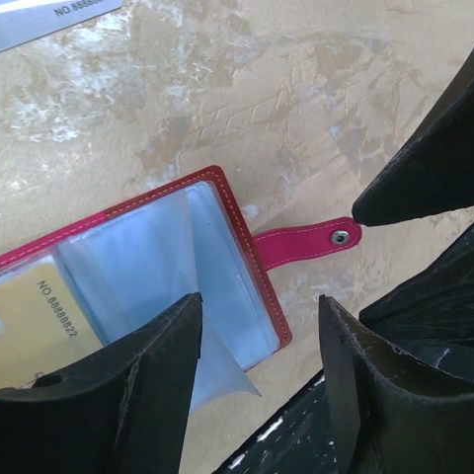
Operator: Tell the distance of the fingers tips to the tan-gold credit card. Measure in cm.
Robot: 9 cm
